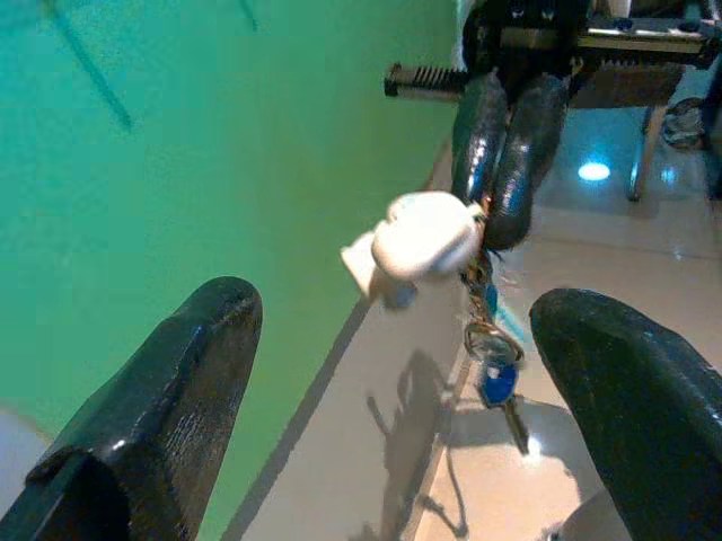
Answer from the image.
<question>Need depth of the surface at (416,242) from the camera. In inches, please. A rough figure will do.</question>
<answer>Roughly 4 in.</answer>
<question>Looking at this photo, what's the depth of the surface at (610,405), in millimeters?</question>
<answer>Roughly 78 mm.</answer>
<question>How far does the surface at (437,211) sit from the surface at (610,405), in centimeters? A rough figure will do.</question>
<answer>Roughly 6 cm.</answer>
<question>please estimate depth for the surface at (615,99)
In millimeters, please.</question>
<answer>Roughly 166 mm.</answer>
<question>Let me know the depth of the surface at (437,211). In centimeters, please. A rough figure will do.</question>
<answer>Roughly 11 cm.</answer>
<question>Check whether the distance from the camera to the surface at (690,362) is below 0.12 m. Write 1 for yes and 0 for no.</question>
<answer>1</answer>
